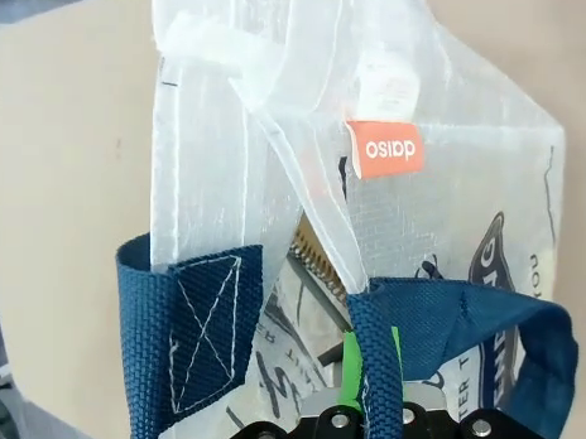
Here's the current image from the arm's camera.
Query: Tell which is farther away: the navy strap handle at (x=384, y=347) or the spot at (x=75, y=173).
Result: spot at (x=75, y=173)
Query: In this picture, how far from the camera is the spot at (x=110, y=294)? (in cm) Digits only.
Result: 54.3
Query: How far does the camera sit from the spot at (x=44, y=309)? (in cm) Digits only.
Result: 61.7
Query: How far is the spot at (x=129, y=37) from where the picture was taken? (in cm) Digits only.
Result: 49.9
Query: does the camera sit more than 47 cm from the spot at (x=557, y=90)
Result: Nope.
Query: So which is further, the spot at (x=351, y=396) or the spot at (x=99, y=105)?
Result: spot at (x=99, y=105)
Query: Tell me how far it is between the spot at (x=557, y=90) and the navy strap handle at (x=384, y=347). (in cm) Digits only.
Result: 29.9
